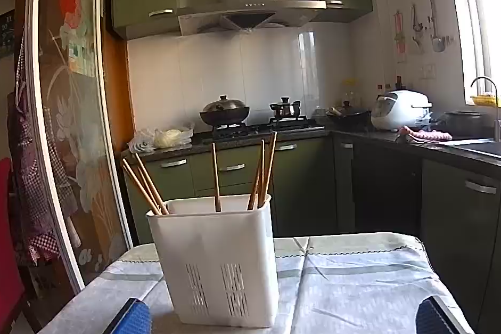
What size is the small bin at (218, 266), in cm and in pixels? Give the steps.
True span ≈ 16.4 cm
Opposite edges: (207, 197), (219, 324)
Span in the image = √((219 − 207)² + (324 − 197)²) = 128 px
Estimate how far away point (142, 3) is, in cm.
159.7
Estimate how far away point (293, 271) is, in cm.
52.6
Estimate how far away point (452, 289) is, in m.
1.06
